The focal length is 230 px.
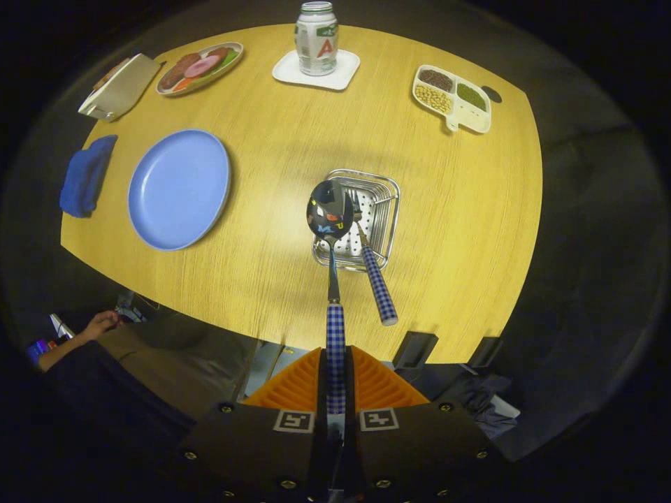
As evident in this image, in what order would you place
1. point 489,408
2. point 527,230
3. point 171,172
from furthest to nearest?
point 489,408
point 527,230
point 171,172

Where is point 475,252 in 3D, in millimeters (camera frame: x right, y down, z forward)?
(230, 0, 328)

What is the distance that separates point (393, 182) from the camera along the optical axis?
0.705ft

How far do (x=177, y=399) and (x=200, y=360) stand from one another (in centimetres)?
13.5

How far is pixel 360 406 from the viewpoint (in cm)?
7.3

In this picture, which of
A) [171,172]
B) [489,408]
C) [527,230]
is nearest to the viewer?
[171,172]

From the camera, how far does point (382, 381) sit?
0.09 meters

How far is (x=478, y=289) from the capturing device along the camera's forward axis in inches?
13.32

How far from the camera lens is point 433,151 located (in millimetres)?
300

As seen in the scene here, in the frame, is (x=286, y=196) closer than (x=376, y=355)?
Yes

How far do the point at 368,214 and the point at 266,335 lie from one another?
0.864 feet

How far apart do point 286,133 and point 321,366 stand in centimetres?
33.5

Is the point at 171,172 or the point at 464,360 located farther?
the point at 464,360

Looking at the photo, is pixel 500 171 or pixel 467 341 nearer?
pixel 500 171

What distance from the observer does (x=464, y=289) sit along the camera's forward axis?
1.105ft

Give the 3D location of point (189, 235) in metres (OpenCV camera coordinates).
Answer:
(-0.220, -0.030, 0.295)

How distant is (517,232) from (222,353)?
673mm

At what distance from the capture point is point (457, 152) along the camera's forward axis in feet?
0.99

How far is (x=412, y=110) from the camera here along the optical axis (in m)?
0.29

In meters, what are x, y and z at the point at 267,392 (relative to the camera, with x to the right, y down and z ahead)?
(-0.031, 0.073, 0.081)

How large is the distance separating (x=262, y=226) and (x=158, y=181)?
0.718ft

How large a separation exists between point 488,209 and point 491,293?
17.2 cm

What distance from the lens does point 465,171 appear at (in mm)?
306
